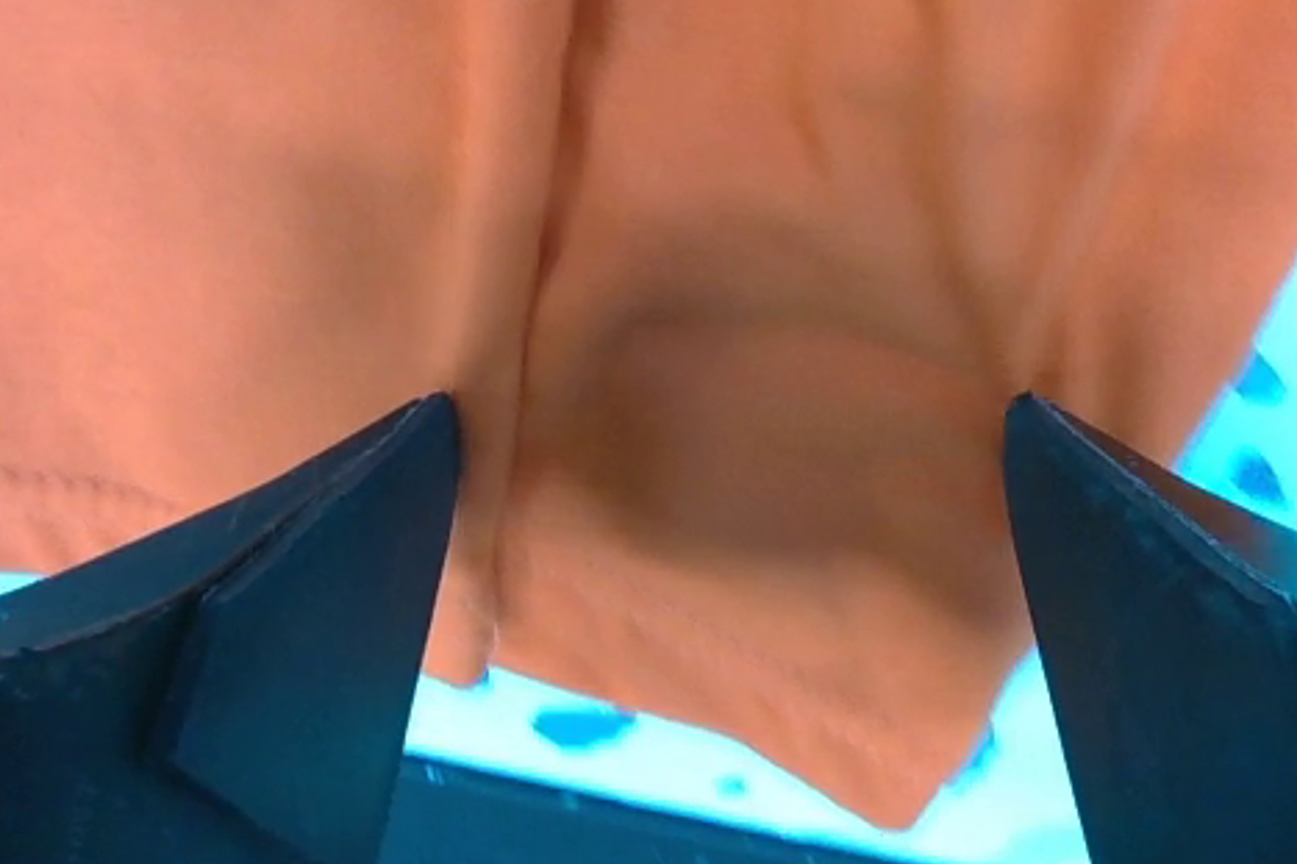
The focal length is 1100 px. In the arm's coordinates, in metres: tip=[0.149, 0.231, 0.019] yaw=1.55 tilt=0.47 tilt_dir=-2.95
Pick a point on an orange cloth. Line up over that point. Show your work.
Orange cloth: at (720, 43)
Where the gripper would land: (733, 404)
Error right in the picture ≈ -0.001 m
Error up in the picture ≈ 0.050 m
Picture right, in the arm's axes = (cos(yaw), sin(yaw)) = (cos(1.55), sin(1.55)) = (0.021, 1.000)
Picture up, in the arm's axes = (-sin(yaw), cos(yaw)) = (-1.000, 0.021)
Move = error right × picture right + error up × picture up = -0.001 × (0.021, 1.000) + 0.050 × (-1.000, 0.021) = (-0.050, 0.000) m
New position = tip + move = (0.149, 0.231) + (-0.050, 0.000) = (0.099, 0.231) m
Distance to move = √((-0.050)² + 0.000²) = 0.050 m
Already lined up (within 0.02 m)? 0.050 ≥ 0.02, so no
